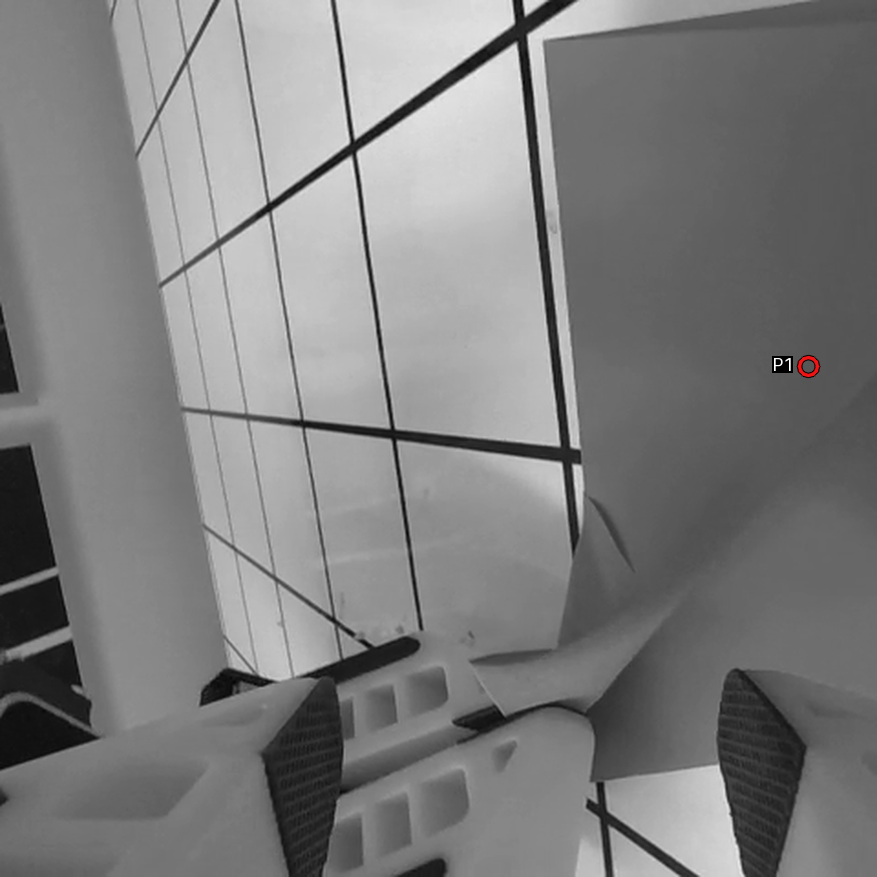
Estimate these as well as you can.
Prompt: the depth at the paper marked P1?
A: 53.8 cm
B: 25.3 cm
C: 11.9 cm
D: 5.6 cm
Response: C

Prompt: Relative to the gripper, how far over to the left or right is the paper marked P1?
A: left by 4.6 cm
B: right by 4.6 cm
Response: B

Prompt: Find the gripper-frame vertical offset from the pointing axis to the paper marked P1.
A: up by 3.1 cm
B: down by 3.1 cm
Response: A

